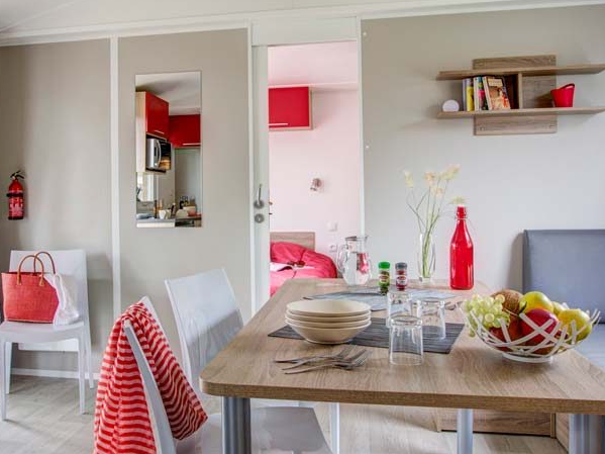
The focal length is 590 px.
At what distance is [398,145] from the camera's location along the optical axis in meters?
3.51

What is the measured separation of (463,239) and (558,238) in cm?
138

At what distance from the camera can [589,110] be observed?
3.28m

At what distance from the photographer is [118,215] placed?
3.70 metres

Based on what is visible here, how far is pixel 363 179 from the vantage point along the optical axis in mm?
3522

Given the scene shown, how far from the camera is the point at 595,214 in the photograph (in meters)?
3.46

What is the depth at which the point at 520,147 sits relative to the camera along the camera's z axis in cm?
347

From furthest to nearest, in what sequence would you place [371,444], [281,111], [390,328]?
[281,111], [371,444], [390,328]

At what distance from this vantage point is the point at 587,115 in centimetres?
343

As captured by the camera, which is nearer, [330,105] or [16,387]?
[16,387]

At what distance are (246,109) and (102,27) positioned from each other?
107cm

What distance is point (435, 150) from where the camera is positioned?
3.50 m

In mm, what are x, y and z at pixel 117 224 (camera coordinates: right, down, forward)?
(-1194, -13, 3702)

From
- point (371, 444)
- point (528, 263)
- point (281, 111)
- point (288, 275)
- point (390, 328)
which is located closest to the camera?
point (390, 328)

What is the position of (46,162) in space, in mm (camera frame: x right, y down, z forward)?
(-1688, -427, 3735)

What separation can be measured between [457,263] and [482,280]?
136 cm

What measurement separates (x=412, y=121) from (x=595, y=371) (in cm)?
237

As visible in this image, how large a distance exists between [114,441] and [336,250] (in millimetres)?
1208

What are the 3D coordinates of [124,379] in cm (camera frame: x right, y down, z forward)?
(-44, 38, 143)

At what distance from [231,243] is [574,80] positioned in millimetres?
2134

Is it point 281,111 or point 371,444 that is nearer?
point 371,444

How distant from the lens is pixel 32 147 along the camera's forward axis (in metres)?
3.74

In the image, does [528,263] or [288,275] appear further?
[288,275]
